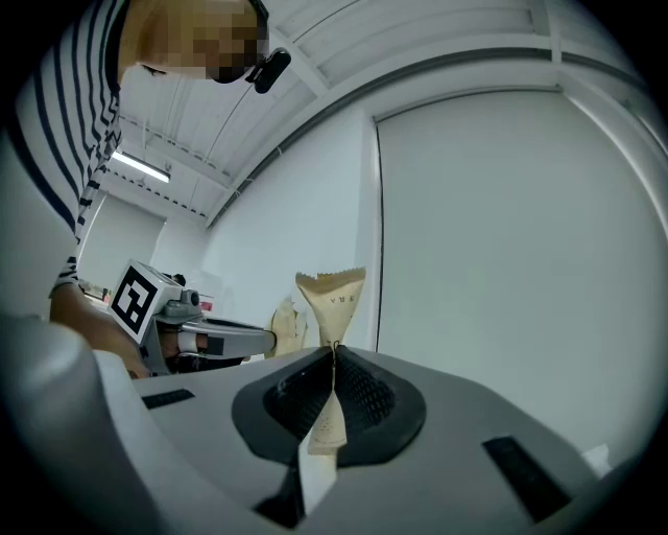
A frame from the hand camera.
<question>Which is farther out, the spot at column 479, row 285 or the spot at column 264, row 277?</question>
<answer>The spot at column 264, row 277.</answer>
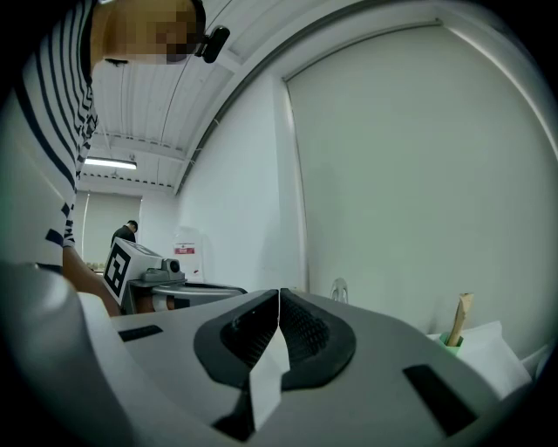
<question>Which is farther out, the spot at column 189, row 231 or the spot at column 337, row 262?</question>
<answer>The spot at column 189, row 231.</answer>
